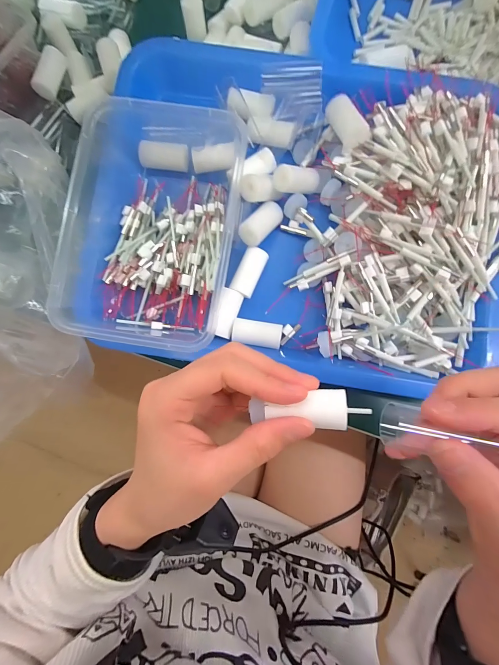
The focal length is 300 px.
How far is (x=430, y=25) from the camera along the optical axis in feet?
0.936

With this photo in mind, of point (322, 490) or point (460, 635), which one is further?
point (322, 490)

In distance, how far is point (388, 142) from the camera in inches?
9.04

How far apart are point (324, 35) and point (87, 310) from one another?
315 mm

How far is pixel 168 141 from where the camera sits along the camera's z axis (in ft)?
0.862

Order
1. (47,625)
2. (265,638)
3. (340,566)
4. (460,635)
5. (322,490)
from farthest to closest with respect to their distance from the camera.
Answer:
(322,490), (340,566), (265,638), (47,625), (460,635)

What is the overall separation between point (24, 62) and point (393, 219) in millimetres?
402

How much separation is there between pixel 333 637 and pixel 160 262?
16.96 inches

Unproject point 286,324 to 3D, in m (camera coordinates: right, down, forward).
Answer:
(0.032, -0.007, 0.252)

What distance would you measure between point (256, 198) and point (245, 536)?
0.384 metres

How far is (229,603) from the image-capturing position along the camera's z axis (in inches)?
11.20

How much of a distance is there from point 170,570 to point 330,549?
18.7cm

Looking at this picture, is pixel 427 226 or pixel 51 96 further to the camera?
pixel 51 96

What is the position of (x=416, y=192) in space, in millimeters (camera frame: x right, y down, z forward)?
(129, -108, 228)

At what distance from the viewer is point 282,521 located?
0.376 metres

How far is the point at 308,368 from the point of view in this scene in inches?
9.97

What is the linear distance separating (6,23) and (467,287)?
0.440 metres

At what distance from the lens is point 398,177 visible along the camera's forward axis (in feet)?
0.725

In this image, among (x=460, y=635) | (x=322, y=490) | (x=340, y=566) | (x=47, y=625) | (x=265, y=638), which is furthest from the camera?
(x=322, y=490)

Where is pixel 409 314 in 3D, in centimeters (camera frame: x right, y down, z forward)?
(12.5, -1.4, 23.1)

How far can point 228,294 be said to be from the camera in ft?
0.800

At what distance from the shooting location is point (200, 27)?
0.992 ft

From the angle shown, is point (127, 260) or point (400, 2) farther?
point (400, 2)
